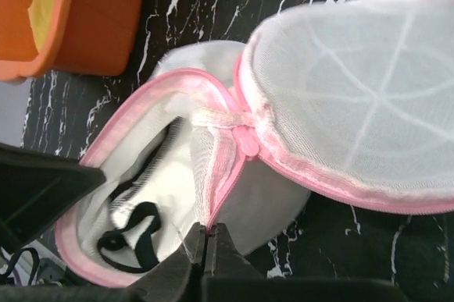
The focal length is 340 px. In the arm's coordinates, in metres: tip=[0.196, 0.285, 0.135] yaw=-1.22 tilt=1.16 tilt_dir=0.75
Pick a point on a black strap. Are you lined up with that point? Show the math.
Black strap: pixel (112, 241)
Spot straight below the gripper: (327, 232)
Offset right in the image ≈ -0.114 m
Offset up in the image ≈ -0.005 m
Image right, in the arm's axes = (cos(yaw), sin(yaw)) = (cos(-1.22), sin(-1.22)) = (0.344, -0.939)
Image up, in the arm's axes = (-sin(yaw), cos(yaw)) = (0.939, 0.344)
Move = offset right * image right + offset up * image up = -0.114 * (0.344, -0.939) + (-0.005) * (0.939, 0.344) = (-0.044, 0.105) m
Target = tip + move = (0.196, 0.285) + (-0.044, 0.105) = (0.152, 0.390) m
Distance to move = sqrt((-0.044)^2 + 0.105^2) = 0.114 m
Lined up (within 0.02 m)? 0.114 >= 0.02, so no
